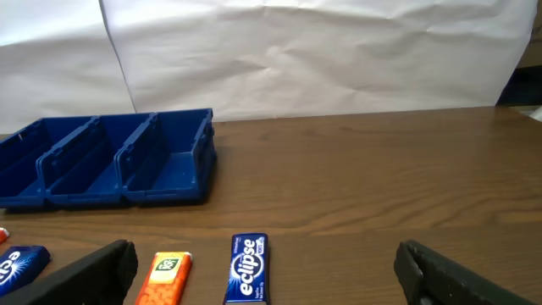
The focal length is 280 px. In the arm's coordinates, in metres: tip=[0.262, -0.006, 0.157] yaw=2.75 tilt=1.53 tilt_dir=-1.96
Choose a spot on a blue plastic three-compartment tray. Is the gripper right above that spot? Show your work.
Blue plastic three-compartment tray: at (81, 160)
Where the gripper would land: below the picture
Gap right in the picture ≈ -0.295 m
Gap up in the picture ≈ 0.277 m
Picture right, in the arm's axes = (cos(yaw), sin(yaw)) = (cos(2.75), sin(2.75)) = (-0.924, 0.382)
Picture up, in the arm's axes = (-sin(yaw), cos(yaw)) = (-0.382, -0.924)
Move = gap right · picture right + gap up · picture up = -0.295 · (-0.924, 0.382) + 0.277 · (-0.382, -0.924) = (0.167, -0.369) m
Target = tip + move = (0.262, -0.006) + (0.167, -0.369) = (0.429, -0.375) m
Length of the move = √(0.167² + (-0.369)²) = 0.405 m
Lined up (within 0.02 m)? 0.405 ≥ 0.02, so no
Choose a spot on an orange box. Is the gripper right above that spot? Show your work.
Orange box: at (161, 292)
Where the gripper would land: below the picture
Gap right in the picture ≈ -0.110 m
Gap up in the picture ≈ 0.081 m
Picture right, in the arm's axes = (cos(yaw), sin(yaw)) = (cos(2.75), sin(2.75)) = (-0.924, 0.382)
Picture up, in the arm's axes = (-sin(yaw), cos(yaw)) = (-0.382, -0.924)
Move = gap right · picture right + gap up · picture up = -0.110 · (-0.924, 0.382) + 0.081 · (-0.382, -0.924) = (0.071, -0.117) m
Target = tip + move = (0.262, -0.006) + (0.071, -0.117) = (0.333, -0.123) m
Length of the move = √(0.071² + (-0.117)²) = 0.137 m
Lined up (within 0.02 m)? 0.137 ≥ 0.02, so no
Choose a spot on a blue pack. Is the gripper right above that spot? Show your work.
Blue pack: at (247, 291)
Where the gripper would land: below the picture
Gap right in the picture ≈ -0.030 m
Gap up in the picture ≈ 0.077 m
Picture right, in the arm's axes = (cos(yaw), sin(yaw)) = (cos(2.75), sin(2.75)) = (-0.924, 0.382)
Picture up, in the arm's axes = (-sin(yaw), cos(yaw)) = (-0.382, -0.924)
Move = gap right · picture right + gap up · picture up = -0.030 · (-0.924, 0.382) + 0.077 · (-0.382, -0.924) = (-0.002, -0.083) m
Target = tip + move = (0.262, -0.006) + (-0.002, -0.083) = (0.260, -0.089) m
Length of the move = √((-0.002)² + (-0.083)²) = 0.083 m
Lined up (within 0.02 m)? 0.083 ≥ 0.02, so no
